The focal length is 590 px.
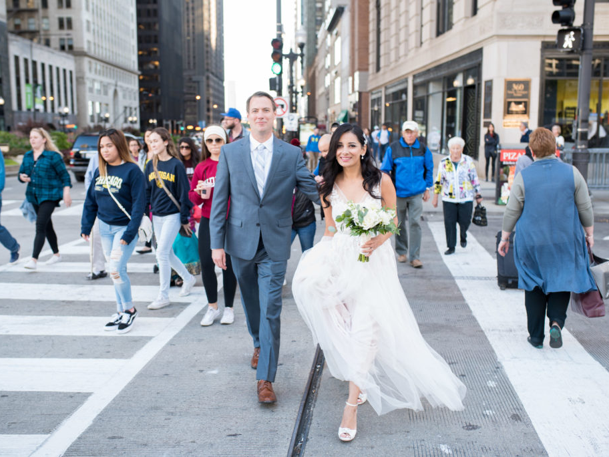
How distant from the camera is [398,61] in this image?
34822 millimetres

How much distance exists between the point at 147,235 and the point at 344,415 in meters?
3.33

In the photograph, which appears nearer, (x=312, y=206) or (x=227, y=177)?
(x=227, y=177)

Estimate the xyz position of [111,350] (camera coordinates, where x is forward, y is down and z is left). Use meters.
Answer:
(5.38, 1.12, 1.77)

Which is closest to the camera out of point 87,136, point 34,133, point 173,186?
point 173,186

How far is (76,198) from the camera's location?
1748cm

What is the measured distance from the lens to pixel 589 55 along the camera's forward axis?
12047 millimetres

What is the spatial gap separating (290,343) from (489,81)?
17000mm

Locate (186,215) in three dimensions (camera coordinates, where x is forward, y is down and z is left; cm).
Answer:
(663, -15, 133)

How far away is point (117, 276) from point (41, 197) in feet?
11.6

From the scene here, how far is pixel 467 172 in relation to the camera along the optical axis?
29.3 ft

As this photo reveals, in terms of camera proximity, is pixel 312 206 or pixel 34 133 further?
pixel 34 133

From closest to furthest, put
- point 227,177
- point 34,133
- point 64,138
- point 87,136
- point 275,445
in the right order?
1. point 275,445
2. point 227,177
3. point 34,133
4. point 87,136
5. point 64,138

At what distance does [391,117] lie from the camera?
3814cm

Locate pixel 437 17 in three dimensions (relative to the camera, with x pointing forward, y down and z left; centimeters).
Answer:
(2683, -953, -600)

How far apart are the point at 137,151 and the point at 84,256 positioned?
98.7 inches

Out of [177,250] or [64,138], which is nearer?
[177,250]

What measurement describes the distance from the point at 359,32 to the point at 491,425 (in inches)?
1863

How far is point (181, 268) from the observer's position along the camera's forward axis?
7245mm

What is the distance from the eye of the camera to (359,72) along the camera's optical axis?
48.1m

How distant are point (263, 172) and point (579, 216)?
9.04 feet

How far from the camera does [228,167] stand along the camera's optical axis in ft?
14.0

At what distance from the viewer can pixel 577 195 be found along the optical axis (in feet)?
16.3
